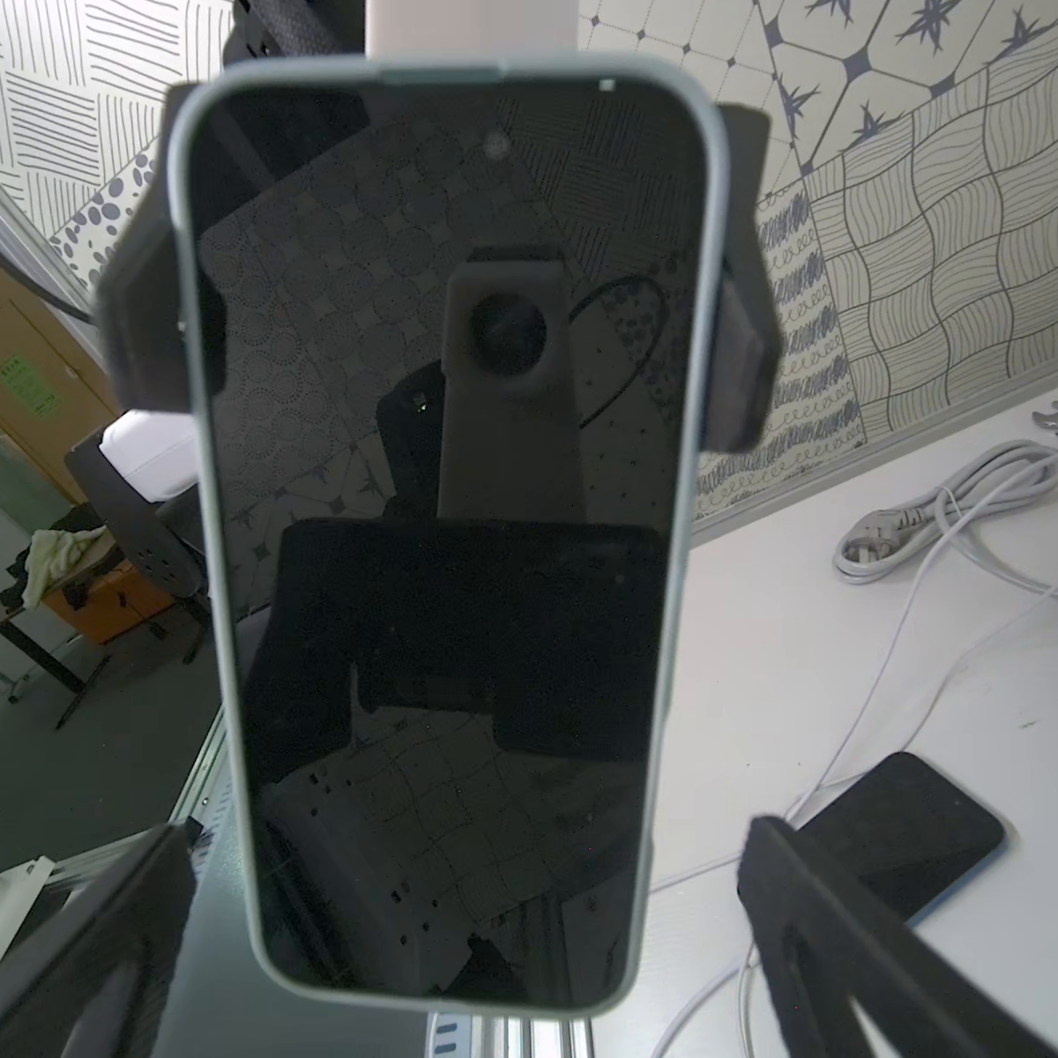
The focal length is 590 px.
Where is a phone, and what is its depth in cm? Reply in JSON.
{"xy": [448, 233], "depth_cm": 8.2}
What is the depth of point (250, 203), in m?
0.083
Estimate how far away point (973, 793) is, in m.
0.369
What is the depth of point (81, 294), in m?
0.645
